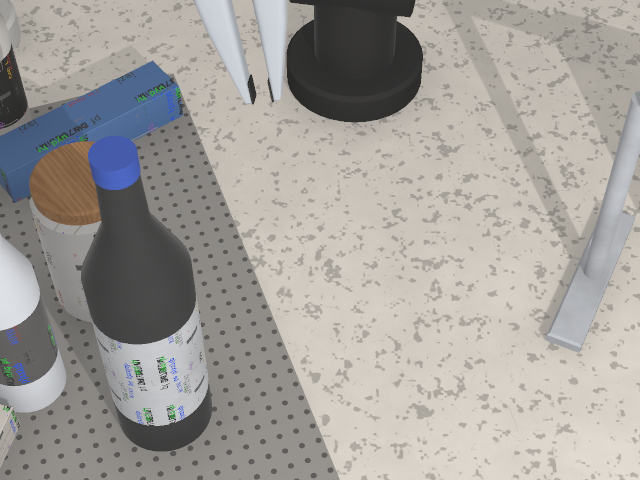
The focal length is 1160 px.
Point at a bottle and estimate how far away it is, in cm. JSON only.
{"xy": [144, 309], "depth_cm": 77.3}
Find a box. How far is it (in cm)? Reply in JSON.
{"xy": [92, 121], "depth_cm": 109.5}
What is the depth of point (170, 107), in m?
1.136
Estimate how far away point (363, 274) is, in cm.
103.1
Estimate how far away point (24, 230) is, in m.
1.063
